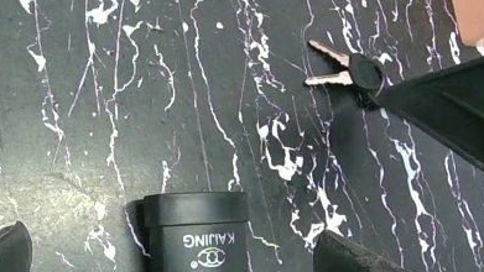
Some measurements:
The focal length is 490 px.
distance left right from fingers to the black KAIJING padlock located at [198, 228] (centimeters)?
Right 1.4 cm
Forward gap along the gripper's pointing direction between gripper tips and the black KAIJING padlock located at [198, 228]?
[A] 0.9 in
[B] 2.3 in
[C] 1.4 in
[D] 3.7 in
B
